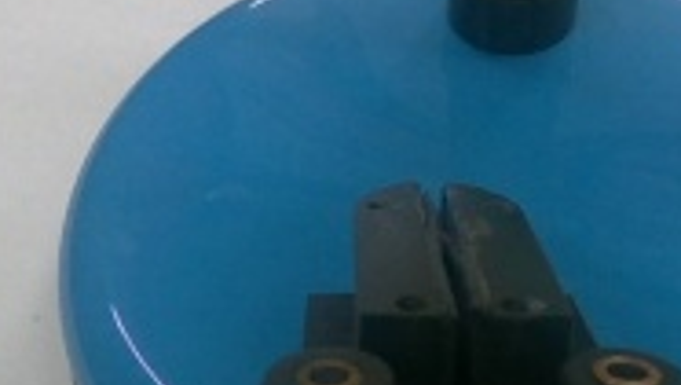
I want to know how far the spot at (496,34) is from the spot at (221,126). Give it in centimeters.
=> ~5.2 centimeters
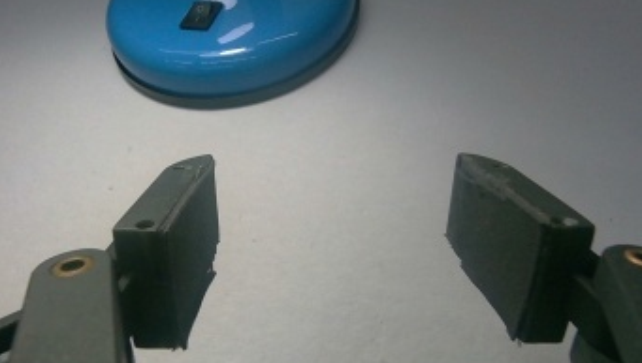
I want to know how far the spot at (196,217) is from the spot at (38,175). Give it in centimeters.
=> ~15.0 centimeters
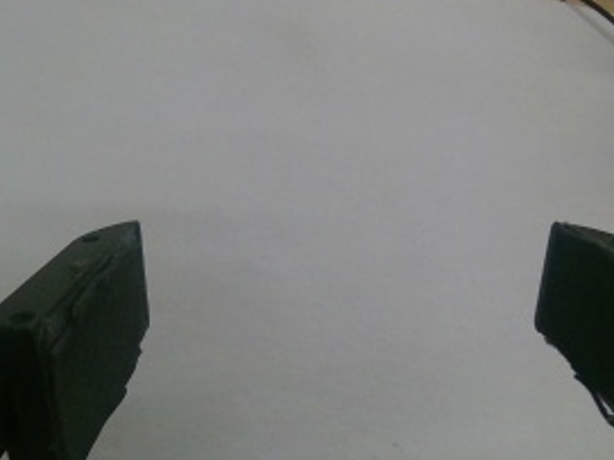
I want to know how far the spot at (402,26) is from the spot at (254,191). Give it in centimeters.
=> ~22.1 centimeters
